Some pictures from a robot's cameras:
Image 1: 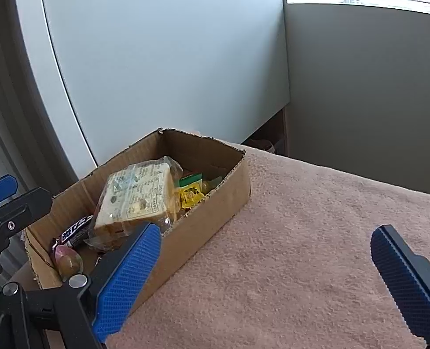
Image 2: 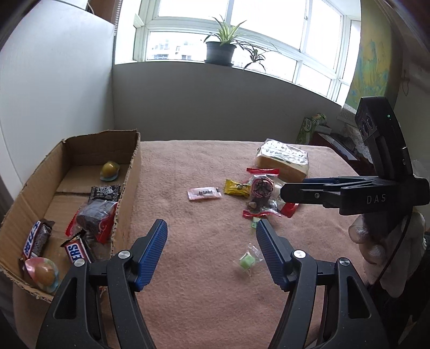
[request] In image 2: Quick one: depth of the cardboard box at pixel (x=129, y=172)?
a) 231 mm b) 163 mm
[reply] b
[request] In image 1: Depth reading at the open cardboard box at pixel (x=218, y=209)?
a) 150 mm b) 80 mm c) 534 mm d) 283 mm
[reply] d
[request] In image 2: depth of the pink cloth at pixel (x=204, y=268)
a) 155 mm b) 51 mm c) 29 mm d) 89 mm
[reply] a
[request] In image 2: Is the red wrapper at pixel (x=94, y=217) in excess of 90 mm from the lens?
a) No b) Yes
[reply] b
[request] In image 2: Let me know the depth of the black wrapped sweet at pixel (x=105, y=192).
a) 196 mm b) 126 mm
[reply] a
